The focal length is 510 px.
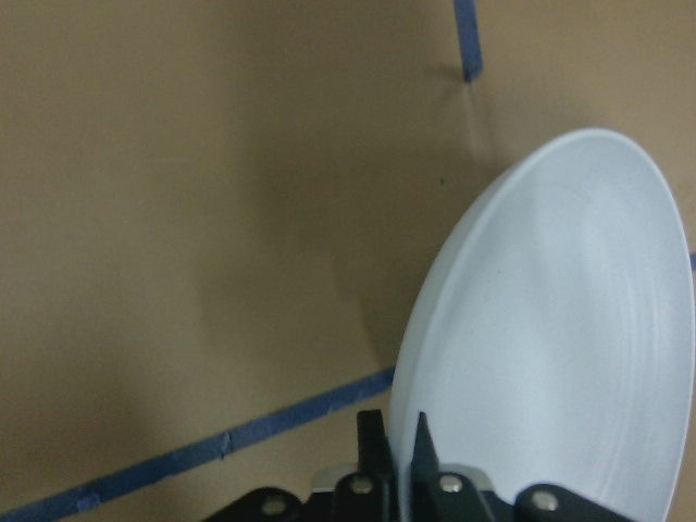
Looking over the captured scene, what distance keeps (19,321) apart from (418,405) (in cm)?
14.1

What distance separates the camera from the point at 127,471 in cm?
19.9

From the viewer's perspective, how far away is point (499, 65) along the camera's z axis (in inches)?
8.69

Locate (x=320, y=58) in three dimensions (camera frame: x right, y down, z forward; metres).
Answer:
(-0.014, -0.077, 0.195)

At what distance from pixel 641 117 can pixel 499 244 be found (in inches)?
5.09

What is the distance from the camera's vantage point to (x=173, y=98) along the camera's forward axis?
18.0cm

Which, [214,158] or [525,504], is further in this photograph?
[214,158]

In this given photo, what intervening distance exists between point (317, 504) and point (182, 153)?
131 mm

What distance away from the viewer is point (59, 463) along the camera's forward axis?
189 mm

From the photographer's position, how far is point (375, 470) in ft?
0.38

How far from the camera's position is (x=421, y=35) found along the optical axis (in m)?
0.21

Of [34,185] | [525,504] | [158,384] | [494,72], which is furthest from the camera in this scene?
[494,72]

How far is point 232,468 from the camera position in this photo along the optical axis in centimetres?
21.1

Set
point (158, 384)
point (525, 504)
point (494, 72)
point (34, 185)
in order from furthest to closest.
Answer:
point (494, 72), point (158, 384), point (34, 185), point (525, 504)

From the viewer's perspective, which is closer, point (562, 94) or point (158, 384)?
point (158, 384)

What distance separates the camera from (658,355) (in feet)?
0.80

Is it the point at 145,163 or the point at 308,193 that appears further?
the point at 308,193

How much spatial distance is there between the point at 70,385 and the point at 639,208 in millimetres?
237

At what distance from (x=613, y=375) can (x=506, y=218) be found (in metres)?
0.11

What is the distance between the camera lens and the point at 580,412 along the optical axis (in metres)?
0.23

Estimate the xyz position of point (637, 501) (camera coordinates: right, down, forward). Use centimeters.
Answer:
(13.1, 11.3, 23.5)

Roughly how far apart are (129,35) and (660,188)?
212mm

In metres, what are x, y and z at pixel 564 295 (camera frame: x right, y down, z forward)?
(0.088, 0.015, 0.215)
